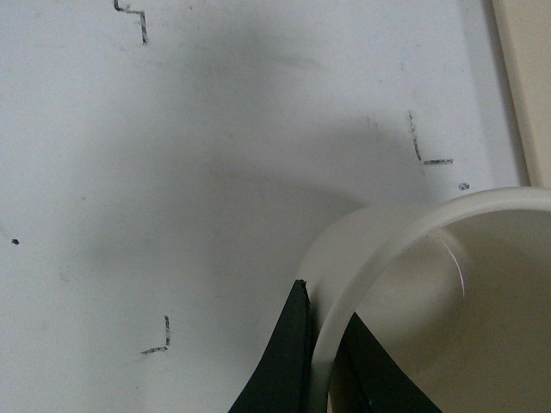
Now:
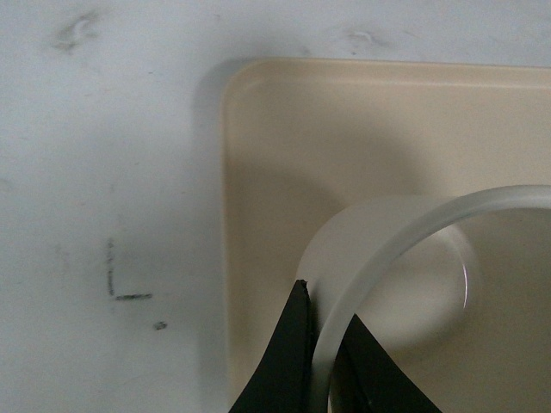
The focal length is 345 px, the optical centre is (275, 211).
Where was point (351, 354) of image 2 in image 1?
on the gripper
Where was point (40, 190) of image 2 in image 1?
[344, 69]
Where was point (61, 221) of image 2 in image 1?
[367, 96]
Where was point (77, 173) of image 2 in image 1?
[372, 53]
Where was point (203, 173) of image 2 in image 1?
[479, 52]
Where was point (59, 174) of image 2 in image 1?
[356, 54]
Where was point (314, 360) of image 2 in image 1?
on the gripper
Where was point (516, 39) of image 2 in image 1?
out of view
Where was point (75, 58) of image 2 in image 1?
out of view
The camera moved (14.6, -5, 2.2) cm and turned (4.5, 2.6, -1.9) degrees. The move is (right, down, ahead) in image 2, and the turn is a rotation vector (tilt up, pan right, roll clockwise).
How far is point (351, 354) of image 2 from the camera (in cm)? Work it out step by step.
Same point in image 1: it moves with the camera, so can't triangulate
Depth by eye ≈ 7.0 cm
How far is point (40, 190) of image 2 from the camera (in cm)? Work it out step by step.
Same point in image 1: (344, 69)
Lens distortion: small
Corrected for the turn = (344, 69) rotated by (-4.5, -2.6, 1.9) degrees = (330, 103)
Shift in x = 330 − 40 = 290 px
Pixels from centre = 330 − 275 = 55 px
Depth = (focal length × move right − pixels from centre × move ahead) / shift = (345 × 14.6 − 55 × 2.2) / 290 = (5037 − 121) / 290 = 4916 / 290 = 17.0 cm
